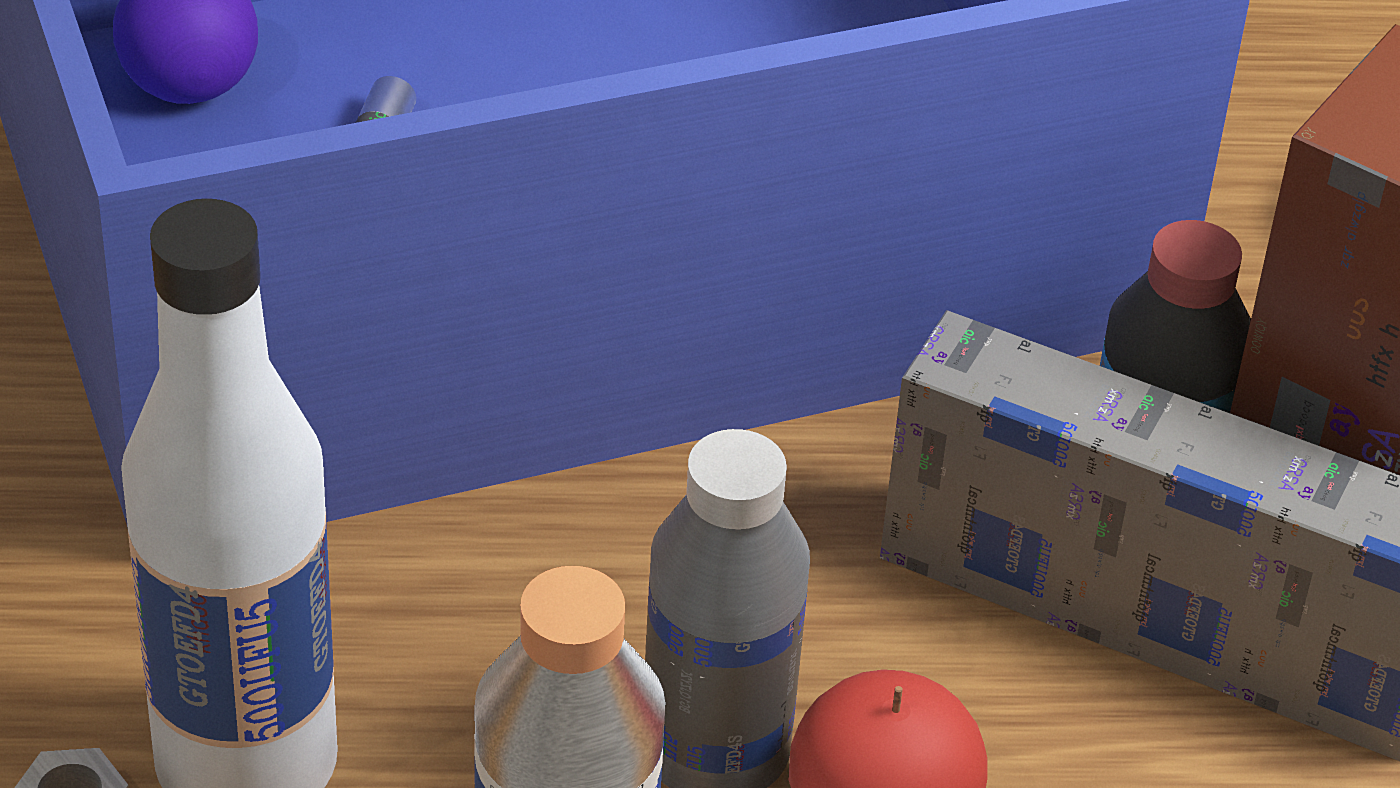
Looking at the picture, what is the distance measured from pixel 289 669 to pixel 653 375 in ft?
0.671

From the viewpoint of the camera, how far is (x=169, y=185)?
1.041 m

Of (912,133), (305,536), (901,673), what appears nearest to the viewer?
(305,536)

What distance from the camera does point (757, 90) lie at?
1098 millimetres

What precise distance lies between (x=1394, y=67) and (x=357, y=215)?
1.108 feet

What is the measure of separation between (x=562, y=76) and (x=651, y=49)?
0.041 metres

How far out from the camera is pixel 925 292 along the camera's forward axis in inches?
47.03

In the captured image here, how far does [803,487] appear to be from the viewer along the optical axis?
1.194 meters

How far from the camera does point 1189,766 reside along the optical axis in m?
1.111

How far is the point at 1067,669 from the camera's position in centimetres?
113.8

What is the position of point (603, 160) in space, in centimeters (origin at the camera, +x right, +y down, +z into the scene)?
(-3.2, -7.7, 109.6)

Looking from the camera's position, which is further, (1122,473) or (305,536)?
(1122,473)

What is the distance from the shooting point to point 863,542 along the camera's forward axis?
46.30 inches

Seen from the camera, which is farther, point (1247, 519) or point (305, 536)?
point (1247, 519)

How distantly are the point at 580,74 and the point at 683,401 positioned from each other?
0.686 ft

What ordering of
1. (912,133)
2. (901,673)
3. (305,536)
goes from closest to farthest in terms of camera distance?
(305,536)
(901,673)
(912,133)

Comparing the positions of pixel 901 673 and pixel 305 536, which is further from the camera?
pixel 901 673

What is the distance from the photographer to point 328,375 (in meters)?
1.122

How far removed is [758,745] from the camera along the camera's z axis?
1076mm

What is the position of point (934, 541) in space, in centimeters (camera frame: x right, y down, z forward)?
(8.1, 5.1, 115.1)

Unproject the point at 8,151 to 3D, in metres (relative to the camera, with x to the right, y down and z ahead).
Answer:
(-0.271, -0.095, 1.303)

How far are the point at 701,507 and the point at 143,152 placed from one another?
38.5 centimetres

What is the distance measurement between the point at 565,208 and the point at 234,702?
0.200 meters
